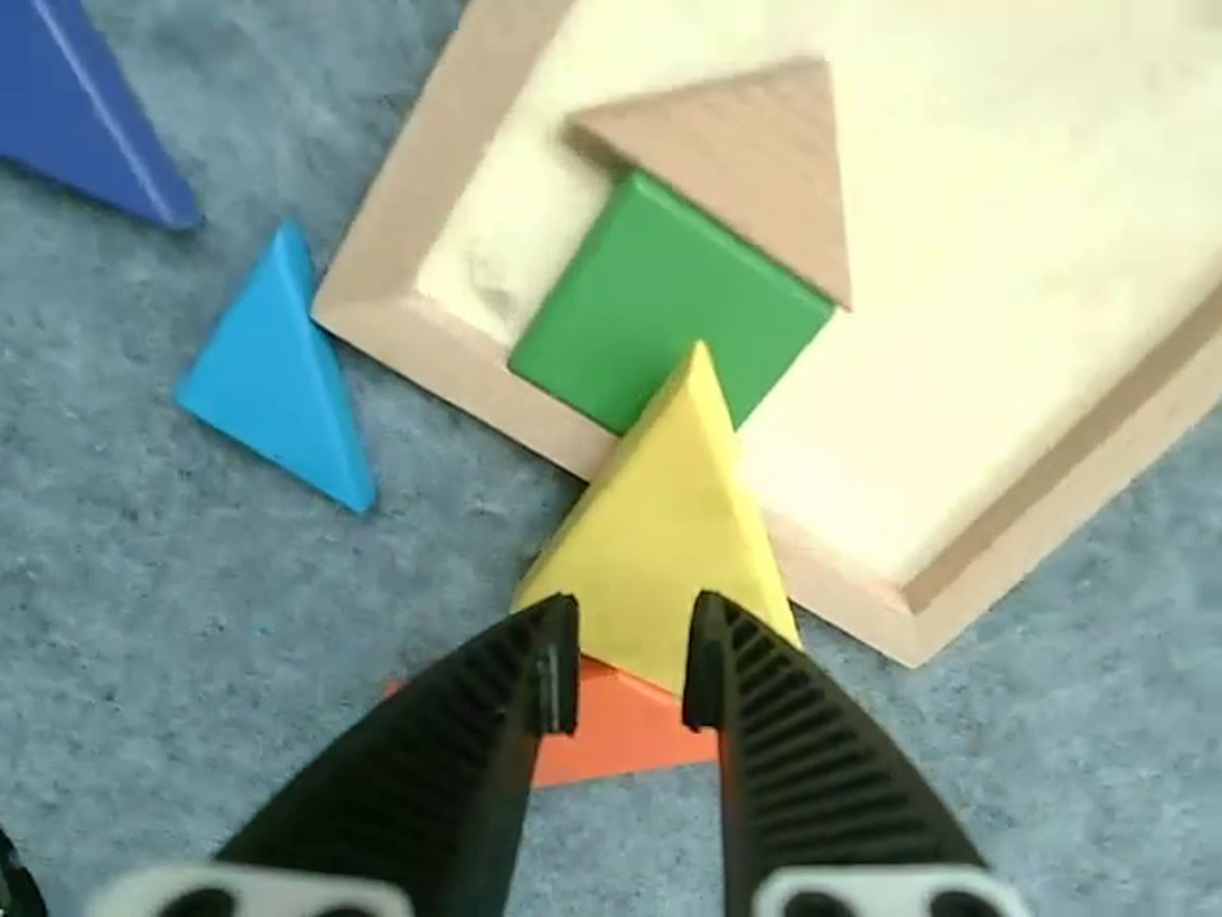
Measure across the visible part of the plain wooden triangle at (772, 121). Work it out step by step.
Physical size ≈ 2.4 cm
Edges: (710, 214), (815, 57)
Apparent size = sqrt((815 - 710)^2 + (214 - 57)^2) = 189 px
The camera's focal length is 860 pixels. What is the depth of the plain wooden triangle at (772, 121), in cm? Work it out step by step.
Depth = focal length * physical size / apparent size = 860 * 2.4 / 189 = 10.9 cm
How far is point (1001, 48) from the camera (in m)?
0.116
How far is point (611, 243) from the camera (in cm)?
12.2
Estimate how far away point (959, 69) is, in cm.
11.8
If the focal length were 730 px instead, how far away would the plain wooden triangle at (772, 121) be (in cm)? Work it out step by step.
Depth = focal length * physical size / apparent size = 730 * 2.4 / 189 = 9.3 cm
